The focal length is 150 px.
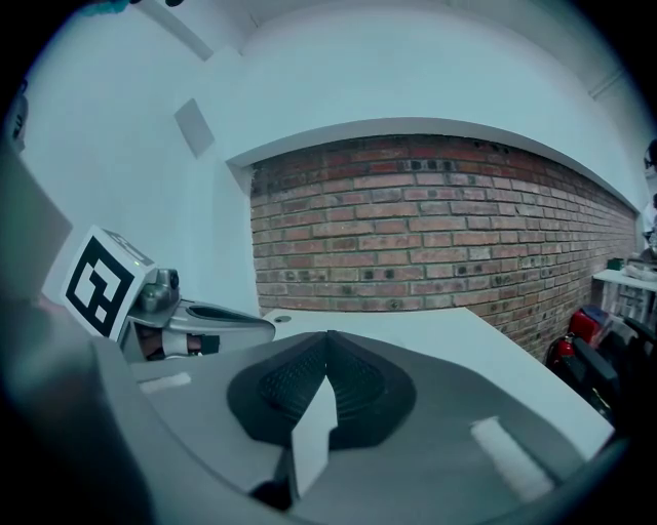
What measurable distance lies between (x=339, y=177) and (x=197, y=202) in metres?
0.588

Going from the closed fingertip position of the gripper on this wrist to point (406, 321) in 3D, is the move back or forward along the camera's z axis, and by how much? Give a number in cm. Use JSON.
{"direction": "forward", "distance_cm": 37.6}

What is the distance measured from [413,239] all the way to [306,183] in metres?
0.486

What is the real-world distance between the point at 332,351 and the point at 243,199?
0.772m

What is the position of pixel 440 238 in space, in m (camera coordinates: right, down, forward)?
(0.420, -0.086, 0.508)

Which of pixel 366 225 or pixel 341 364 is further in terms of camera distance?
pixel 366 225

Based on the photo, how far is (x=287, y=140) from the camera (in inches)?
19.20

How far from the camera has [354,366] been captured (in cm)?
7.5

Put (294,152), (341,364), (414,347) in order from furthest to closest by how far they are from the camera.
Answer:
(294,152) > (414,347) > (341,364)

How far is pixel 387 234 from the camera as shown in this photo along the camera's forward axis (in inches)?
21.89

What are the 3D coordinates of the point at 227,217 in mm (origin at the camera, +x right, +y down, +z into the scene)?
(-428, -182, 572)

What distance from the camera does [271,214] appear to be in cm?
66.2

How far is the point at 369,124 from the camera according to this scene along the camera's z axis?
0.421m

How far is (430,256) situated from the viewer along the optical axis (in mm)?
521

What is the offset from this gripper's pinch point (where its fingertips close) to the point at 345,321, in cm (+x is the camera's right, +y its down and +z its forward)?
(6.6, 16.6, 43.2)

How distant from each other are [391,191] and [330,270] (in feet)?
1.281

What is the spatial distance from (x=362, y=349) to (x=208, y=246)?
2.101 feet

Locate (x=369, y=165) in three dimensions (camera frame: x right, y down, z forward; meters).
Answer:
(0.158, -0.380, 0.549)

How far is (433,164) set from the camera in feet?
1.600

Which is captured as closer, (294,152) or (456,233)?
(456,233)

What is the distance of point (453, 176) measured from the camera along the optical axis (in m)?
0.474

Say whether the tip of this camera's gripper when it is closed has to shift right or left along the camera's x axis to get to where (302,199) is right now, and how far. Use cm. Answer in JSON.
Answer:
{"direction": "left", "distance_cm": 10.6}

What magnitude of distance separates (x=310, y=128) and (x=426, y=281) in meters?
0.695

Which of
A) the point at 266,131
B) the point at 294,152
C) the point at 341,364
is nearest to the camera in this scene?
the point at 341,364

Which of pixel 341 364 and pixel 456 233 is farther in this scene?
pixel 456 233

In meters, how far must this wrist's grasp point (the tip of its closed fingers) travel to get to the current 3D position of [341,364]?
0.028

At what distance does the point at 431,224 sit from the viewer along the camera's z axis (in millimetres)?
513
